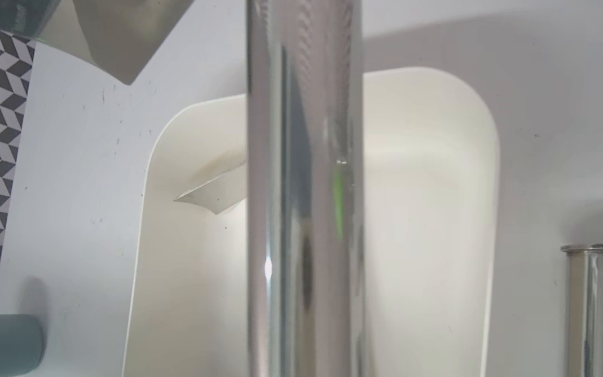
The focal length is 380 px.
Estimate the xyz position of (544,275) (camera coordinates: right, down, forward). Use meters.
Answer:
(0.145, 0.050, 0.235)

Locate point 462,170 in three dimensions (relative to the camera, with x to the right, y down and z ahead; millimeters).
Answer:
(107, -9, 268)

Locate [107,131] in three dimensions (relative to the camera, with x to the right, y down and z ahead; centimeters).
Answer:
(-23.5, -6.2, 45.6)

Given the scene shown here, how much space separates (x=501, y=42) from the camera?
0.279m

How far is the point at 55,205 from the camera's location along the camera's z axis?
480mm

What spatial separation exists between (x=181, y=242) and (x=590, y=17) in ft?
1.083

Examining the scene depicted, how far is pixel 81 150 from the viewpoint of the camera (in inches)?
18.70

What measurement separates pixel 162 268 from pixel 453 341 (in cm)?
24.0

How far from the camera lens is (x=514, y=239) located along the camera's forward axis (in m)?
0.246

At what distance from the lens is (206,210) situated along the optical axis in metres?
0.357

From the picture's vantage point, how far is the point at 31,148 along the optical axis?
0.532 m

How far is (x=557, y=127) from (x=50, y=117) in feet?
1.894

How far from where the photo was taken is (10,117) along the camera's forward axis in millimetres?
596

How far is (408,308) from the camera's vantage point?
0.855ft

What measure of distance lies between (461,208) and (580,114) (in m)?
0.082

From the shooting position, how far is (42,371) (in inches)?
16.89
